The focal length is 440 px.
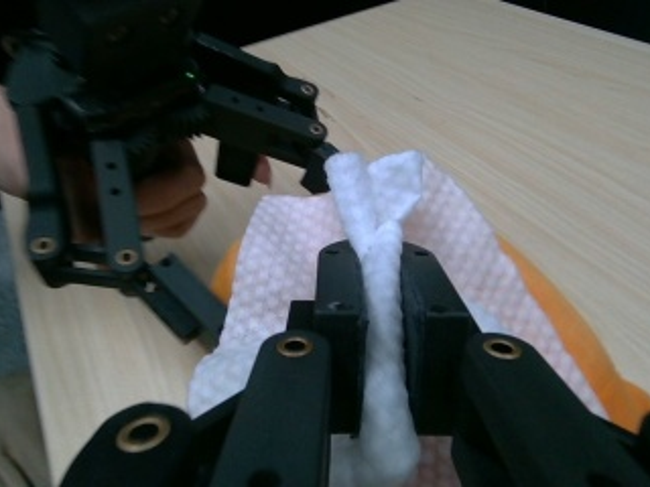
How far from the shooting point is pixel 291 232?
5.00 inches

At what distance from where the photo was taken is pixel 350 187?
12.5 cm

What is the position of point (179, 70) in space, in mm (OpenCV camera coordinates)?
(-56, -67, 171)

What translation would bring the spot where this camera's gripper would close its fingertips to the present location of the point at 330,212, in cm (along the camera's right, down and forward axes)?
(-0.8, -1.6, 2.0)

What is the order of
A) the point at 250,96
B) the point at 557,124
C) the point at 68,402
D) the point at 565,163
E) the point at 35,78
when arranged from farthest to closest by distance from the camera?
the point at 557,124
the point at 565,163
the point at 68,402
the point at 250,96
the point at 35,78

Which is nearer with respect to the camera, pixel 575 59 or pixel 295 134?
pixel 295 134

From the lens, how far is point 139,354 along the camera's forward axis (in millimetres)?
231

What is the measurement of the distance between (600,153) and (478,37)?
0.778 feet

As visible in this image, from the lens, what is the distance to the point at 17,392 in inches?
12.68

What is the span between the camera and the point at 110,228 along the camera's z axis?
0.14 metres

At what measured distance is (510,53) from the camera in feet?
1.50

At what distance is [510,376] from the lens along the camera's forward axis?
0.06m

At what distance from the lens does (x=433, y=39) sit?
49.9 cm

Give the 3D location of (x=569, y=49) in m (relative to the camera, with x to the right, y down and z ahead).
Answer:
(0.255, -0.202, 0.455)

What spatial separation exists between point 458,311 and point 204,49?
15.7cm

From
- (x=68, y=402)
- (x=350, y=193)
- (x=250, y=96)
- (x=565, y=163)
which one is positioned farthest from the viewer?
(x=565, y=163)

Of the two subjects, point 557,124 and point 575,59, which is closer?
point 557,124

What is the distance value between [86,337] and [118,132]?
0.14 m

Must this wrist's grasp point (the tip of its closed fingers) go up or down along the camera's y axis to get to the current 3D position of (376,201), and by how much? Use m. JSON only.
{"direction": "up", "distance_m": 0.018}

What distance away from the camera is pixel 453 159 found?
33.3 centimetres

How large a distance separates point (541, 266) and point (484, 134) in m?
0.14

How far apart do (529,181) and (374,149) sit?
116 millimetres

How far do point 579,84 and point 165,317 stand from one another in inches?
16.65

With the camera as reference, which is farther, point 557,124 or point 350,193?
point 557,124

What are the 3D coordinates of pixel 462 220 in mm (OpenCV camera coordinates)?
(41, -7, 133)

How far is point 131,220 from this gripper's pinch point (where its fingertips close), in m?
0.08

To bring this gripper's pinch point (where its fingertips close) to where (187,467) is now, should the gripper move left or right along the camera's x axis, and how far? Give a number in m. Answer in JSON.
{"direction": "left", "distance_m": 0.026}
